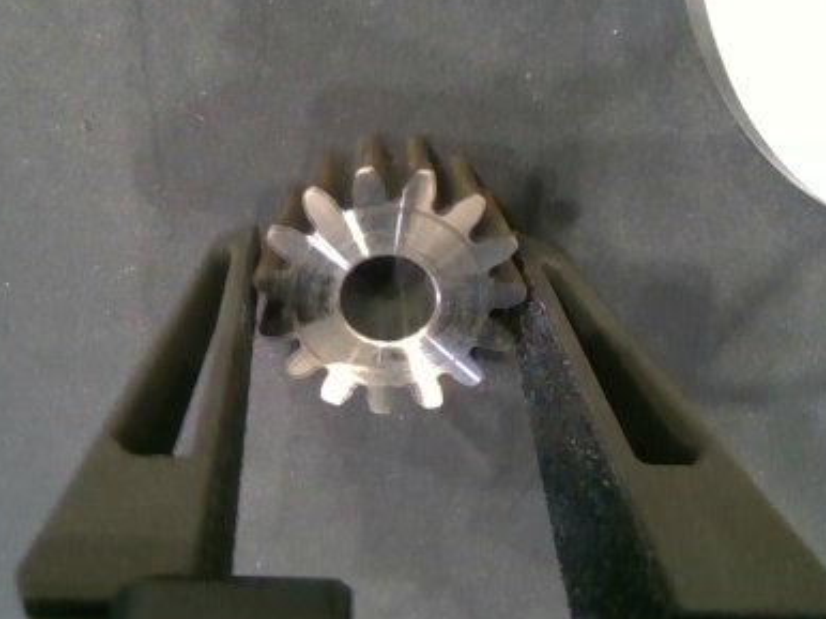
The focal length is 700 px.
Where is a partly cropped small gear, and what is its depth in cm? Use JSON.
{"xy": [388, 292], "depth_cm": 12.0}
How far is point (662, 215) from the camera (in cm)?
12.8
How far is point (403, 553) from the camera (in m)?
0.163
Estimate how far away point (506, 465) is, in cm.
15.2
